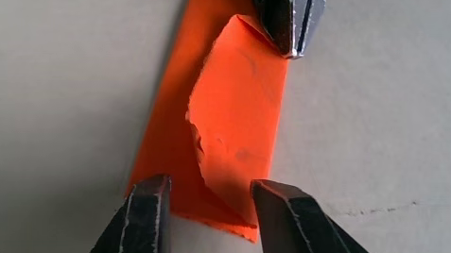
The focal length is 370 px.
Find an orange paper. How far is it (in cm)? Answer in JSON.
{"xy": [209, 137], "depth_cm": 11.5}
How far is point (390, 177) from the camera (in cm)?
13.4
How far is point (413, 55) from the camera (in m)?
0.170
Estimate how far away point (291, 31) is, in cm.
13.8
